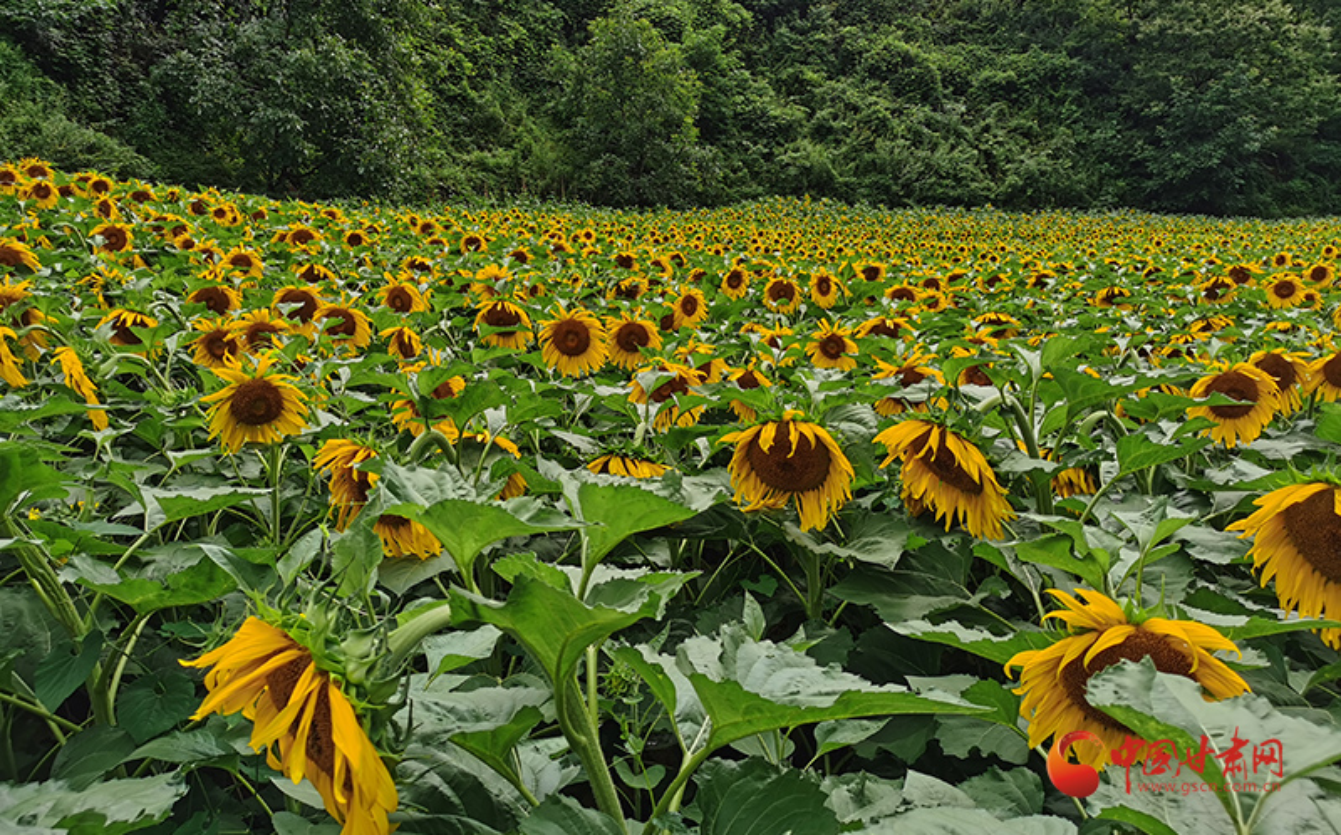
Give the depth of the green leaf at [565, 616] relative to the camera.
69.6cm
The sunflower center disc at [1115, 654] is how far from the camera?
87.8cm
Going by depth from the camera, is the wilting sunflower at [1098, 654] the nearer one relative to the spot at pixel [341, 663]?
No
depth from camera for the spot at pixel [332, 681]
68.1cm
